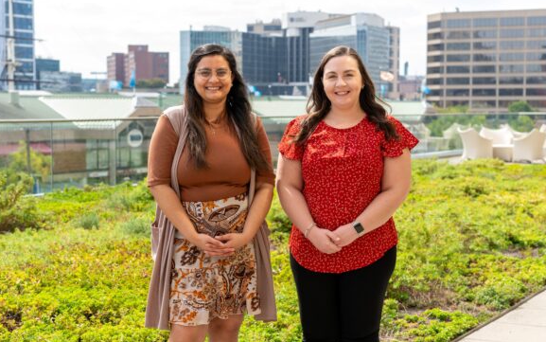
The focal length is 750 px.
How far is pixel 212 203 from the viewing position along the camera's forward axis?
360 cm

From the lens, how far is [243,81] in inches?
150

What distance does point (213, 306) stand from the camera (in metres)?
3.62

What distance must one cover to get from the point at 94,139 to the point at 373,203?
994 centimetres

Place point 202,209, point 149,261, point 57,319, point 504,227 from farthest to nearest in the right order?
point 504,227
point 149,261
point 57,319
point 202,209

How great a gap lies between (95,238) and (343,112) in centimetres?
497

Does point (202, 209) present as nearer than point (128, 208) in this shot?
Yes

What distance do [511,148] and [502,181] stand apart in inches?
253

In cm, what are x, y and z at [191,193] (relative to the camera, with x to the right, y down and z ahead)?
(-39, 11, 358)

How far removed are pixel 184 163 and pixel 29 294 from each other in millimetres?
2918

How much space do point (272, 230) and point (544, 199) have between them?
4.58 metres

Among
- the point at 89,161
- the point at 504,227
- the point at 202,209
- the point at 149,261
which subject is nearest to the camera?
the point at 202,209

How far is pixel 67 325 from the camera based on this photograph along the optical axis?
5.22 metres

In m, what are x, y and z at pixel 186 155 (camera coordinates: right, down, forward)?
(-0.40, -0.07, 3.54)

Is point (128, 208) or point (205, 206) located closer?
point (205, 206)

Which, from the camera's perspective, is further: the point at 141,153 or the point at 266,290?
the point at 141,153

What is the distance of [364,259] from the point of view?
360 cm

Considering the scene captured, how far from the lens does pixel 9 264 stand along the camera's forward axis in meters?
6.71

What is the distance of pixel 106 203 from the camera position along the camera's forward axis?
11.0 m

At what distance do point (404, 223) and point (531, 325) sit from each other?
123 inches

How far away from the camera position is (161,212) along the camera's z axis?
3.65 metres

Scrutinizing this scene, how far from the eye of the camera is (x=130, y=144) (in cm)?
1325

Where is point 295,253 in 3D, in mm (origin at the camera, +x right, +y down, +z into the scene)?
(113, 408, 3725)
